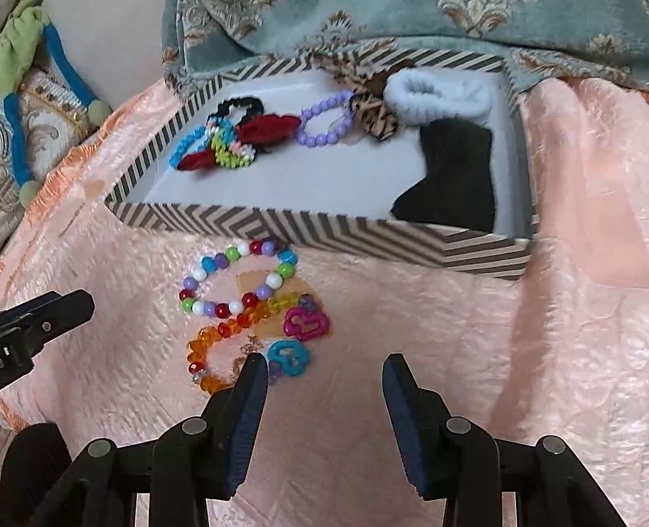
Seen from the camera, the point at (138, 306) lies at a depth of 212 mm.
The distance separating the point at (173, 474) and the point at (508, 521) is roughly 120 mm.
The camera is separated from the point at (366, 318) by 165 mm.
